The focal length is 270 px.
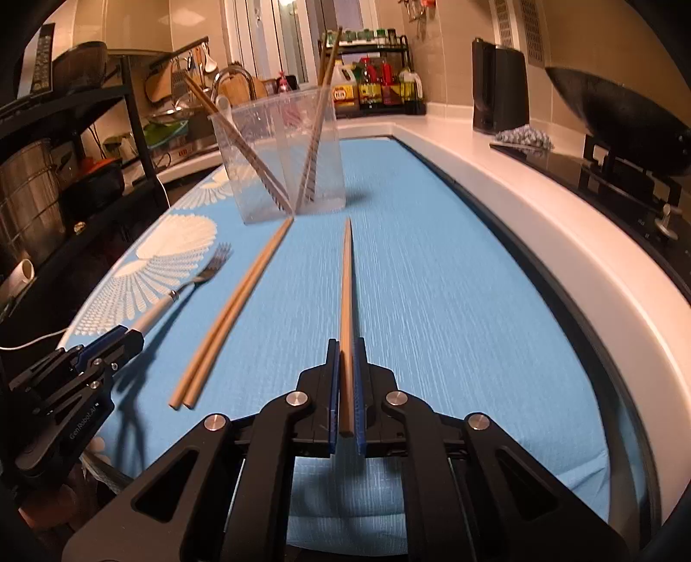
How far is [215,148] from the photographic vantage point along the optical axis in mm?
1074

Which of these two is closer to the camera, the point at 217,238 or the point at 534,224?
the point at 534,224

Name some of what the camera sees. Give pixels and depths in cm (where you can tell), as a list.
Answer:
- single chopstick [347, 294]
- oil bottles [375, 89]: 91.4 cm
- blue cloth [454, 281]: 19.9 cm

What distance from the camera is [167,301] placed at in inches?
7.76

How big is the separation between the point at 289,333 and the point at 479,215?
25.4cm

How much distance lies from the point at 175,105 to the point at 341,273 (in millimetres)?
1425

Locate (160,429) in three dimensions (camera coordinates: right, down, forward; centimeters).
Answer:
(-11.7, 9.2, 11.8)

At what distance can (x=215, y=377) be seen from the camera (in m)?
0.150

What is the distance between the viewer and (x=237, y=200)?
0.318m

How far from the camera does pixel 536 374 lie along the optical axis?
0.411 ft

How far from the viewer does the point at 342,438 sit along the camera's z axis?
0.117 meters

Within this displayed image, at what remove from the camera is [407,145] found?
556 millimetres

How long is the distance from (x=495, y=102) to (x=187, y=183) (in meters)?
0.945

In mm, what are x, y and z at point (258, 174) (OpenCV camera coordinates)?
(-108, -135, 297)

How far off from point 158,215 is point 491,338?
103.3 cm

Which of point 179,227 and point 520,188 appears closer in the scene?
point 520,188

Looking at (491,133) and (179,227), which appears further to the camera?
(491,133)

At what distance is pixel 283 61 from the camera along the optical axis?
998 mm
